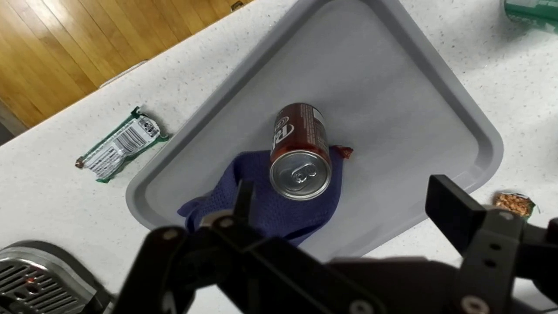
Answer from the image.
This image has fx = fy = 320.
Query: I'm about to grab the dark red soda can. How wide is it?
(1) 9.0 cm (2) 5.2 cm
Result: (2) 5.2 cm
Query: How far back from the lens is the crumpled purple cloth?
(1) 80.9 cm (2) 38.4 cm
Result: (2) 38.4 cm
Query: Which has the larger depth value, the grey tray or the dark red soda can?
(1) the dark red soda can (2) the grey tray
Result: (2) the grey tray
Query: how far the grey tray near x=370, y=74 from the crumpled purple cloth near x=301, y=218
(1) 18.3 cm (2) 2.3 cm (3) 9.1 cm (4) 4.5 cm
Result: (1) 18.3 cm
